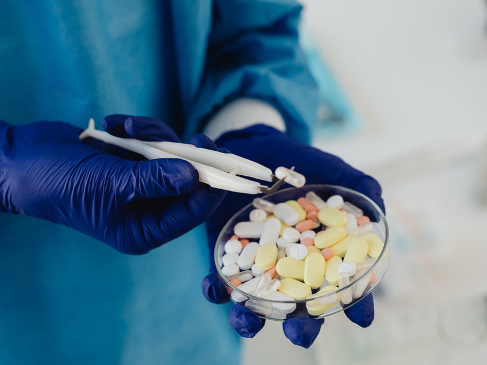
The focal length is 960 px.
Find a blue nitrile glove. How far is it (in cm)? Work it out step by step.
Pixel: (315, 173)
Endpoints: (283, 332), (285, 137)
Span in pixels = sqrt((285 - 283)^2 + (332 - 137)^2) = 195 px
Real span ≈ 11.0 cm
Distance = focal length * real span / span in pixels = 960 * 11.0 / 195 = 54.2 cm
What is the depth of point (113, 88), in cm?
54.7
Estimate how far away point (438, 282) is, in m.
0.744
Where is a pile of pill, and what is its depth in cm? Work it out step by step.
Pixel: (302, 254)
Endpoints: (222, 268), (381, 240)
Span in pixels = sqrt((381 - 222)^2 + (268 - 240)^2) = 161 px
Real span ≈ 8.5 cm
Distance = focal length * real span / span in pixels = 960 * 8.5 / 161 = 50.7 cm
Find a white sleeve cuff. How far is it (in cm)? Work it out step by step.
Pixel: (243, 117)
Endpoints: (205, 126), (279, 112)
Span in pixels = sqrt((279 - 205)^2 + (126 - 112)^2) = 75 px
Real span ≈ 4.7 cm
Distance = focal length * real span / span in pixels = 960 * 4.7 / 75 = 60.2 cm
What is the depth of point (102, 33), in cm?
53.0
